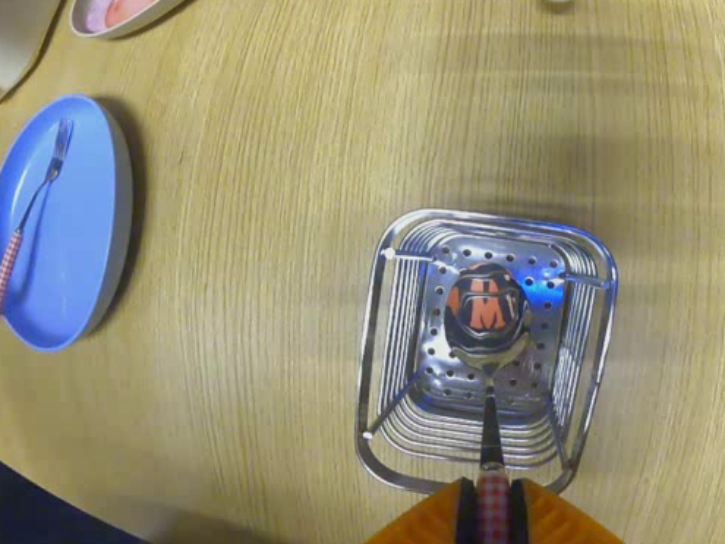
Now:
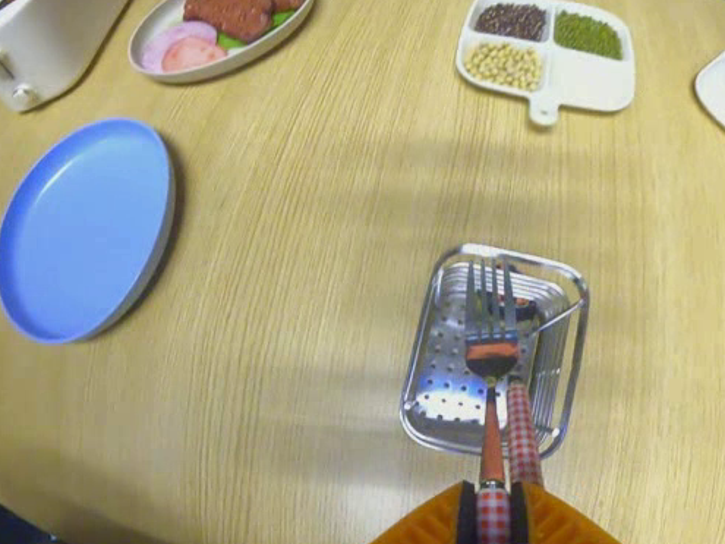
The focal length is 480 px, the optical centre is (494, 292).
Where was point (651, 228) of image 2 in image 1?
[715, 128]
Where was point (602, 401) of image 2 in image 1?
[652, 362]
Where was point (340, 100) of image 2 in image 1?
[299, 8]
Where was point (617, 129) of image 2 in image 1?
[662, 2]
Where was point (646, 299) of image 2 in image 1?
[712, 227]
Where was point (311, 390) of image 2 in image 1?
[304, 364]
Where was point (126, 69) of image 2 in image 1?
[74, 37]
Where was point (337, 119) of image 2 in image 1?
[297, 31]
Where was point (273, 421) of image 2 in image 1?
[271, 400]
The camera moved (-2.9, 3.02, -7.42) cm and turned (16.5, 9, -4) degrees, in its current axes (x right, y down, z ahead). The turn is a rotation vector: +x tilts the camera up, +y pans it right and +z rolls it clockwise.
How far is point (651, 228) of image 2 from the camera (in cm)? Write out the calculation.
Match in image 1: (715, 128)
Lens distortion: too large to triangulate
Estimated depth ≈ 33.1 cm
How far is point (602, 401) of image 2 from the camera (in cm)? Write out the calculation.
Match in image 1: (652, 362)
Lens distortion: too large to triangulate
Estimated depth ≈ 29.1 cm
